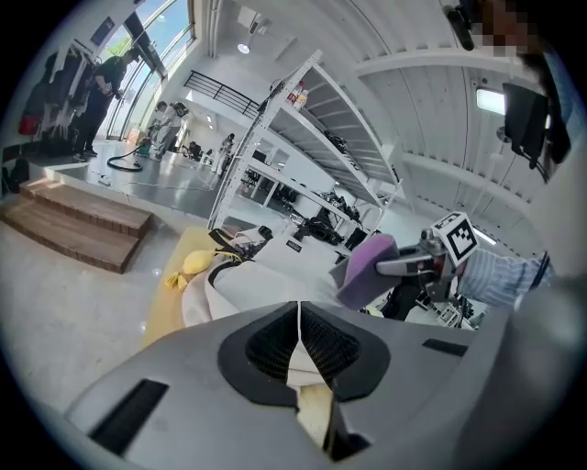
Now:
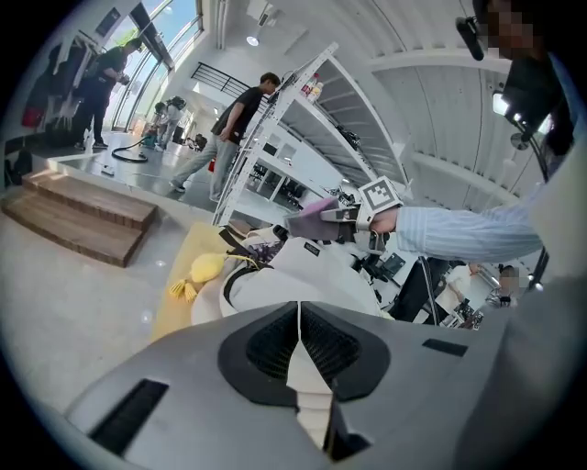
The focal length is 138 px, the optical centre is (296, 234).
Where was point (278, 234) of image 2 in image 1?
[263, 234]
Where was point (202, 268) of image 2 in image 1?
[192, 262]
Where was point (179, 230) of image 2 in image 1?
[174, 237]
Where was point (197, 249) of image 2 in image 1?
[189, 249]
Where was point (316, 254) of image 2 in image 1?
[298, 251]
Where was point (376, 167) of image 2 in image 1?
[366, 169]
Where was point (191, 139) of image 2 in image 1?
[185, 146]
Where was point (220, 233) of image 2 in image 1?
[210, 234]
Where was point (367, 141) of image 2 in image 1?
[355, 144]
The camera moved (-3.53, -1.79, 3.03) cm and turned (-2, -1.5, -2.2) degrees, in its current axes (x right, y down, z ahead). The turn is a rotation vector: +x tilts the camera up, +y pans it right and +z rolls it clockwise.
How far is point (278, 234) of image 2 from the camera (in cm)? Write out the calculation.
Match in image 1: (263, 234)
Lens distortion: small
Corrected for the turn = (263, 234) rotated by (2, 1.5, 2.2) degrees = (267, 228)
Disparity in x = 267 - 278 = -11 px
Pixels from centre = 267 - 296 = -29 px
Depth = (focal length · move right - pixels from centre · move ahead) / disparity = (138 · (-3.53) - (-29) · 3.03) / (-11) = (-487.14 - (-87.87)) / (-11) = -399.27 / (-11) = 36.3 cm
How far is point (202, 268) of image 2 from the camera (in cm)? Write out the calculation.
Match in image 1: (192, 262)
Lens distortion: too large to triangulate
Depth ≈ 19.7 cm
